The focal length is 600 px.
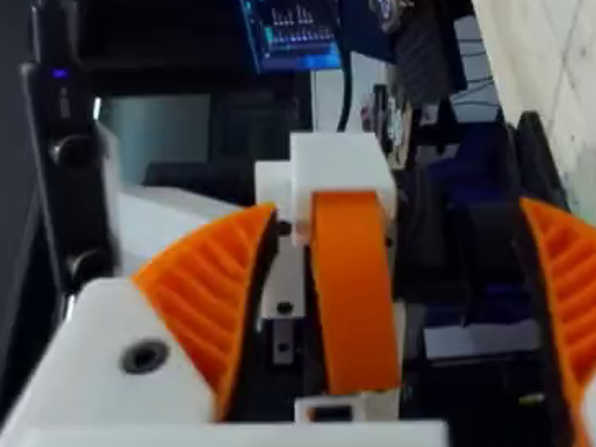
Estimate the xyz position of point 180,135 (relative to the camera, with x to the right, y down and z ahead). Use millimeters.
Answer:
(-843, -652, 4521)

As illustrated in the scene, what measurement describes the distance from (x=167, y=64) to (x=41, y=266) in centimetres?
172.9

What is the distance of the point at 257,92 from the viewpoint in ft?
15.35

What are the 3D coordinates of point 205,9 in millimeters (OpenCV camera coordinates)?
(-706, -1664, 4705)

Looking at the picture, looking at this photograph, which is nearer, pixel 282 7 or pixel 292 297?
pixel 292 297

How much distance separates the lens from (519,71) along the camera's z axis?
0.51 metres

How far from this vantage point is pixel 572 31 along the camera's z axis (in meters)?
0.39

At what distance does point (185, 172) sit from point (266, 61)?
253.3cm

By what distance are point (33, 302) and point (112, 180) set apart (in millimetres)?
3403

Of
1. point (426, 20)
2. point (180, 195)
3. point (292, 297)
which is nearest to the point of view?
point (292, 297)

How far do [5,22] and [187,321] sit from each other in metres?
5.00

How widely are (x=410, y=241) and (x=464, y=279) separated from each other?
50 millimetres

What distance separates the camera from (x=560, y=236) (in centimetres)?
15.2

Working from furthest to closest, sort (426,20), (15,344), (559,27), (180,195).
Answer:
(15,344)
(426,20)
(559,27)
(180,195)

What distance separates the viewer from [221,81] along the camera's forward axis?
4.59 m

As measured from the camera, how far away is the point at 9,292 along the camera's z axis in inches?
132.50

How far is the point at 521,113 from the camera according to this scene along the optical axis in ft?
1.56

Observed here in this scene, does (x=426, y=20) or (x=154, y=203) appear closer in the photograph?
(x=154, y=203)

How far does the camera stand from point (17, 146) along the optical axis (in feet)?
12.78

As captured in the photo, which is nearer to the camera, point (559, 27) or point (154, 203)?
point (154, 203)

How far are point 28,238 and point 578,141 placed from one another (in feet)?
11.66

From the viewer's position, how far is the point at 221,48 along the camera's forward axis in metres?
4.57

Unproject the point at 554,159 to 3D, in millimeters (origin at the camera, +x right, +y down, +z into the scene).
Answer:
(195, -49, 435)
